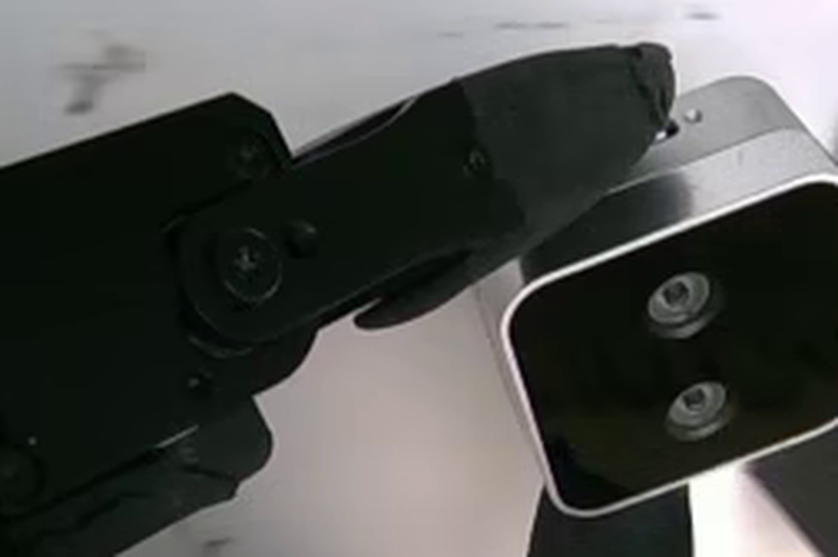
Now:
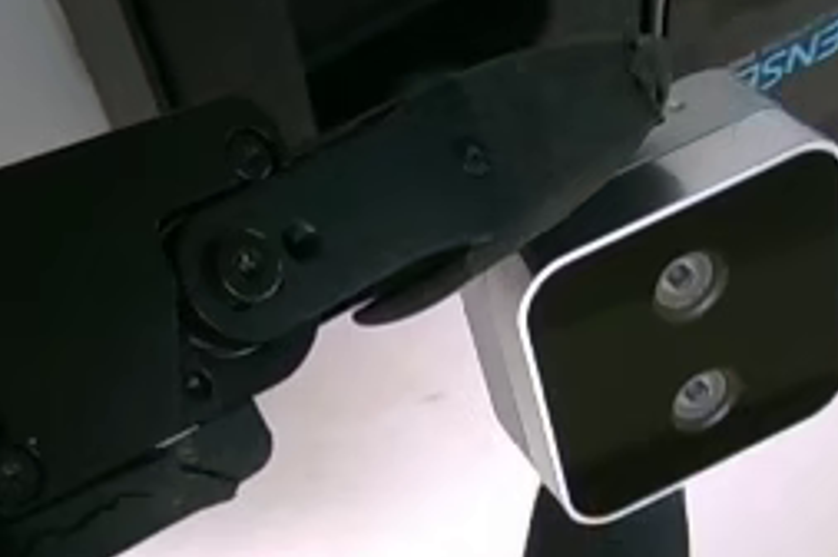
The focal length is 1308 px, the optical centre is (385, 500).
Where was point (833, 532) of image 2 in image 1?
out of view
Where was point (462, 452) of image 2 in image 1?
out of view
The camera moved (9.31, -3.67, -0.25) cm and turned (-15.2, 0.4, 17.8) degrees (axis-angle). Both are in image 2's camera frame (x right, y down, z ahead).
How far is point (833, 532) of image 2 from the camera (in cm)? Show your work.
Same point in image 1: out of view, so can't triangulate
Depth by eye ≈ 65.4 cm
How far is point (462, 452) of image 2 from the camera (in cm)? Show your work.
Same point in image 1: out of view, so can't triangulate
Depth by eye ≈ 37.1 cm
